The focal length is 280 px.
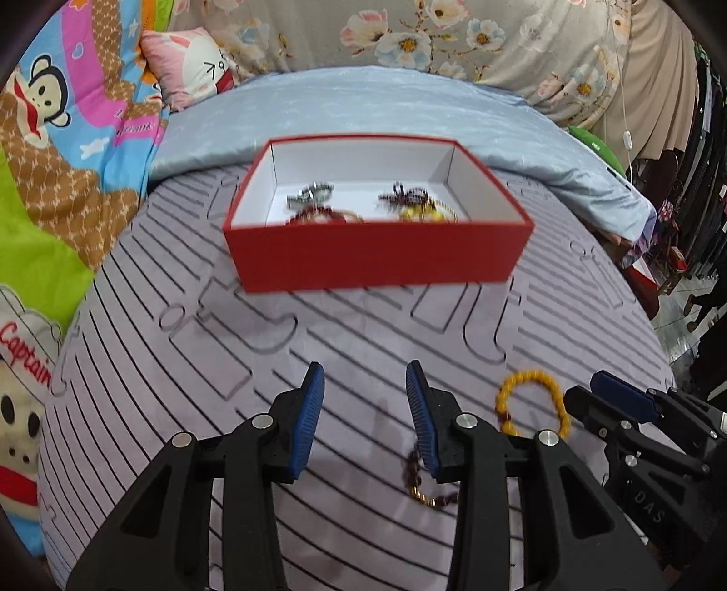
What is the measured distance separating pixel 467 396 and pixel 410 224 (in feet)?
0.39

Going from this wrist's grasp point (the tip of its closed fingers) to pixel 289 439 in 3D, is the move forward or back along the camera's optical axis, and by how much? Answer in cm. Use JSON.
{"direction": "back", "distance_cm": 5.8}

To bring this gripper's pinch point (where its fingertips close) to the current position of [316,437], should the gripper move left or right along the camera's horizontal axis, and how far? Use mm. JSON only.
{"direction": "left", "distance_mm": 28}

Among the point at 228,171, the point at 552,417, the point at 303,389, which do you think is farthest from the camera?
the point at 228,171

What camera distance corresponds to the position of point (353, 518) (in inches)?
4.63

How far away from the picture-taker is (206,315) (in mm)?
195

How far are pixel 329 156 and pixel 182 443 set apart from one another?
318 millimetres

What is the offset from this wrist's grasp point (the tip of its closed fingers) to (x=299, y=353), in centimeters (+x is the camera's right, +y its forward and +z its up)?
(-4.3, 5.1, -0.5)

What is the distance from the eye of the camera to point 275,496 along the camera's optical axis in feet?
0.40

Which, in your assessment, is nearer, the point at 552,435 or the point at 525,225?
the point at 552,435

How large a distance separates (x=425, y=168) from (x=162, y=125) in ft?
1.94

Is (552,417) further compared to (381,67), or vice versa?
(381,67)

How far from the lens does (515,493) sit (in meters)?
0.12

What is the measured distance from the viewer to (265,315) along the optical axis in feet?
0.65

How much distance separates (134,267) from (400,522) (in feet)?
1.06

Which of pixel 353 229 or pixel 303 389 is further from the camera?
pixel 353 229

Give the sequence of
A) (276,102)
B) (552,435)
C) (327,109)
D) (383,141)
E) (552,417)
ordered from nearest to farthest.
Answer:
(552,435)
(552,417)
(383,141)
(327,109)
(276,102)

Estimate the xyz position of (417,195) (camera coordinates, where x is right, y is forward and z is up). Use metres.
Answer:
(0.059, 0.291, 0.110)

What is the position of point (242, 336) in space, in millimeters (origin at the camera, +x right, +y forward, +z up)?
(-88, 187, -30)

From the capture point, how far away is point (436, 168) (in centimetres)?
32.5

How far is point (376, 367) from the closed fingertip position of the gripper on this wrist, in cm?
5.1

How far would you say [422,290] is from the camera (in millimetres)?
220

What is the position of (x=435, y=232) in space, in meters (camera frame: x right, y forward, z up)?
(0.047, 0.178, 0.042)

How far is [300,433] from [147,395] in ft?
0.51

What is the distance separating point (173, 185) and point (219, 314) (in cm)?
29.1

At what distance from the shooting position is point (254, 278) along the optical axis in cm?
19.7

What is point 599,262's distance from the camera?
0.26m
